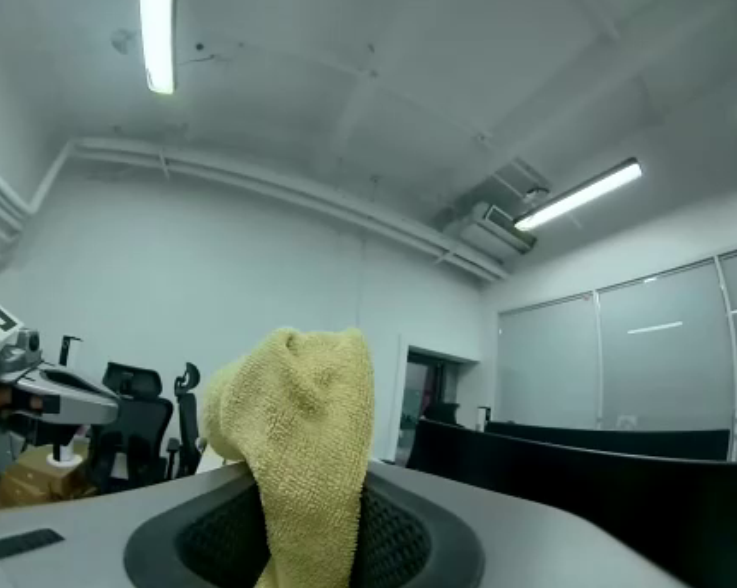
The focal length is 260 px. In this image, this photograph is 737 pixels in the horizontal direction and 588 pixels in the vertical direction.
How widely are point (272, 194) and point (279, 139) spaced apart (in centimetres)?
67.2

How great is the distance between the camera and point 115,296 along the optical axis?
1.508m

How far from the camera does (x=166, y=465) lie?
1.139m

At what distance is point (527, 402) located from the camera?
8.126ft

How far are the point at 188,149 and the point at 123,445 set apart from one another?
7.213ft

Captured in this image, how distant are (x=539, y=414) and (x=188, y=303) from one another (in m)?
3.490

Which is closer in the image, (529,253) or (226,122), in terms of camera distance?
(226,122)

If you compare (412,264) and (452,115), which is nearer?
(452,115)

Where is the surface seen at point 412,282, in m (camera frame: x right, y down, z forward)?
(0.502, -0.128, 2.962)

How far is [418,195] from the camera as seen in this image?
9.962 feet

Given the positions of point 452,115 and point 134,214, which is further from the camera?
point 452,115

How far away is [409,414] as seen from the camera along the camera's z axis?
2908 mm

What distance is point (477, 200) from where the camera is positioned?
9.959 feet

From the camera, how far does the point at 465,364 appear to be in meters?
3.347

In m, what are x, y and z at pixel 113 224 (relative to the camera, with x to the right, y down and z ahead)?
(-2.197, -0.711, 1.610)

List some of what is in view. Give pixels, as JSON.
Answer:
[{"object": "cloth", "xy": [294, 489]}]

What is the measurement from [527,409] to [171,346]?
3.473 metres

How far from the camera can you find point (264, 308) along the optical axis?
2.104 metres
